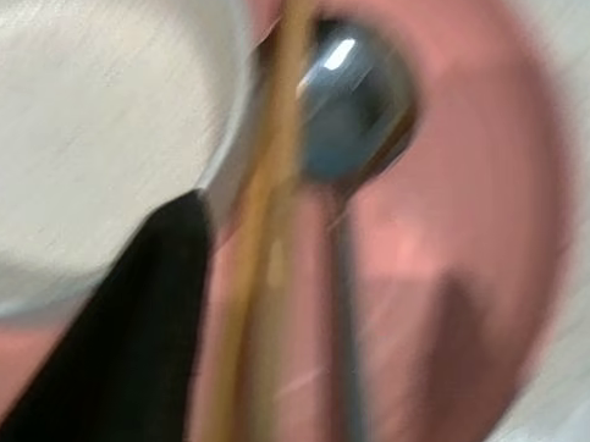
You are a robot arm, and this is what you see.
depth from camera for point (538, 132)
20.9 centimeters

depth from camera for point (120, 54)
23.9 centimeters

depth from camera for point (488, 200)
20.8 centimeters

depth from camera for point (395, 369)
20.3 centimeters

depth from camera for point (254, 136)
20.2 centimeters

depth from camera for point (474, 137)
21.1 centimeters

